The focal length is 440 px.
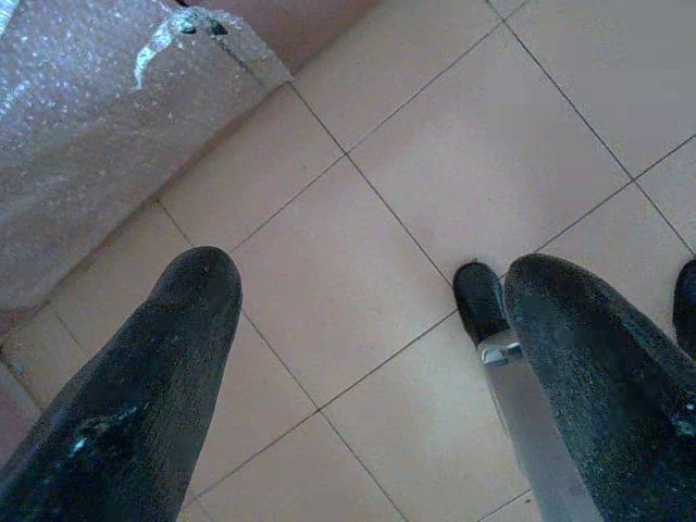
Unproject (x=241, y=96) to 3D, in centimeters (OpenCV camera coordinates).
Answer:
(-14.1, -21.1, 56.2)

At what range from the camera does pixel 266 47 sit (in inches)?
19.30

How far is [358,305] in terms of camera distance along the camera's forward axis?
0.702 meters

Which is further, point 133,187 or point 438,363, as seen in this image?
point 438,363

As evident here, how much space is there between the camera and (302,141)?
2.252ft

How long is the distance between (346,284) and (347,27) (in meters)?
0.391

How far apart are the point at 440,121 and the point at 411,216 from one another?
149 mm

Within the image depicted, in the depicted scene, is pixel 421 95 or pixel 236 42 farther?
pixel 421 95

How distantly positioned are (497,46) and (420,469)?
0.661 metres

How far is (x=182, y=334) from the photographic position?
0.070 metres

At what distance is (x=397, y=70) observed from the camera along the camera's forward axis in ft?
2.157

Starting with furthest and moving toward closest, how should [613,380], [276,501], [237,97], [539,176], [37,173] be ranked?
[276,501]
[539,176]
[237,97]
[37,173]
[613,380]

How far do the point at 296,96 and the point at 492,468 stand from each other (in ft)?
2.157

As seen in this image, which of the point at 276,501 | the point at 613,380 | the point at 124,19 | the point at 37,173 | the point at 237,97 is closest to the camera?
the point at 613,380

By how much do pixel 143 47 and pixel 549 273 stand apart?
409 millimetres

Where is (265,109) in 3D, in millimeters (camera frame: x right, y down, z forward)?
(-134, -236, 685)

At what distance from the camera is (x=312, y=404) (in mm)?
732

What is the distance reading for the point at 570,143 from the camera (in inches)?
24.76

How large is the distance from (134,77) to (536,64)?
0.529 meters

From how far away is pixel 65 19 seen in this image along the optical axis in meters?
0.316

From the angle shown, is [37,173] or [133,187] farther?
[133,187]

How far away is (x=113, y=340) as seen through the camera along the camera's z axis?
0.068m

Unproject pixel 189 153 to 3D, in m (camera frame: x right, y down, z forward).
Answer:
(-0.217, -0.143, 0.587)
